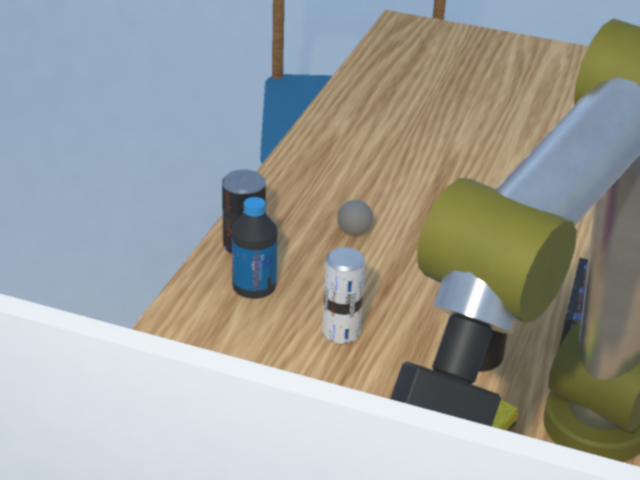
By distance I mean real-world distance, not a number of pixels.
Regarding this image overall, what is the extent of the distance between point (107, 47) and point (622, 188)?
303.3cm

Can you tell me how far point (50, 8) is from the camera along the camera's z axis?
421.7 centimetres

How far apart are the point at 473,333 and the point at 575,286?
2.058 feet

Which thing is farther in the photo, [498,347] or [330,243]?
[330,243]

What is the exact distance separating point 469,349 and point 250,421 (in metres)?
0.232

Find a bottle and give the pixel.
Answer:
[254,251]

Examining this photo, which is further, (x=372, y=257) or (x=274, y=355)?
(x=372, y=257)

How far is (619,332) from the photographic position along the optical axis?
1.327 m

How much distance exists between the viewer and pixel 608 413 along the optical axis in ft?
4.593

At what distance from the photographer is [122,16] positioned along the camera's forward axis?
4.182 metres

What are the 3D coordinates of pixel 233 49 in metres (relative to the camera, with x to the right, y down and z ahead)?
(-0.299, -0.659, 3.992)

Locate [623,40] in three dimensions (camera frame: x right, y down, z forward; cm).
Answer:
(29.2, -19.2, 111.2)

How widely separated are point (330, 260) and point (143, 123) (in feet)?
6.934

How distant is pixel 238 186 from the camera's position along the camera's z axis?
1.709 metres

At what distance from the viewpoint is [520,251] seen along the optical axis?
1.008 m

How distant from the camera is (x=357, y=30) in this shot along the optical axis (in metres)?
4.156

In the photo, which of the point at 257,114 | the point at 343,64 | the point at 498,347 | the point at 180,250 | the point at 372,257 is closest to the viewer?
the point at 498,347

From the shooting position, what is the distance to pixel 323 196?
6.300 feet
